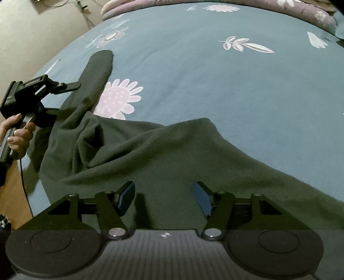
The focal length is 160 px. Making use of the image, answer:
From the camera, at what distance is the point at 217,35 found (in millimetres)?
338

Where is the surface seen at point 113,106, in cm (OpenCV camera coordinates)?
(-10.5, -6.0, 27.5)

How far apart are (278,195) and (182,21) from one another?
564 millimetres

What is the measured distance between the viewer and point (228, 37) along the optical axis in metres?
0.321

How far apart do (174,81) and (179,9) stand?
23.10 inches

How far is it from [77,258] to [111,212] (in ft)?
0.114

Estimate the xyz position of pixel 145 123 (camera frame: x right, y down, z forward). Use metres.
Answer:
(-0.034, -0.022, 0.213)

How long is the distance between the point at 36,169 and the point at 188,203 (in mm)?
314

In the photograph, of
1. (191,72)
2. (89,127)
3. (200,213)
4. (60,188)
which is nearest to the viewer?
(200,213)

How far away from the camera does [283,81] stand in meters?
0.212

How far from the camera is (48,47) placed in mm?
1094

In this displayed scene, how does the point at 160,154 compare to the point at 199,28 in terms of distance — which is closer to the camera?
the point at 160,154

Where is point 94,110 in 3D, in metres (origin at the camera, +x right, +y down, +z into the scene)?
(-0.151, -0.058, 0.287)

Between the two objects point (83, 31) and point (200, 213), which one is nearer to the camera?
point (200, 213)

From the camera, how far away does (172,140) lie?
0.187 meters

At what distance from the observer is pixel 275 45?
0.273 metres

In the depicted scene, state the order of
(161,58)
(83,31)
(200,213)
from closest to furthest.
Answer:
(200,213) → (161,58) → (83,31)

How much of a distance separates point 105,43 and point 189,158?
2.029ft

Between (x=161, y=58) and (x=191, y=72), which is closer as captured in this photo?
(x=191, y=72)

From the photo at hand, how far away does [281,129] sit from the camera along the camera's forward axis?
6.78 inches

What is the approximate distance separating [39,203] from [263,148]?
1.203 ft

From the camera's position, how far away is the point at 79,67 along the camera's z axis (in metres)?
0.462

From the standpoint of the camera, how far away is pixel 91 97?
297 mm
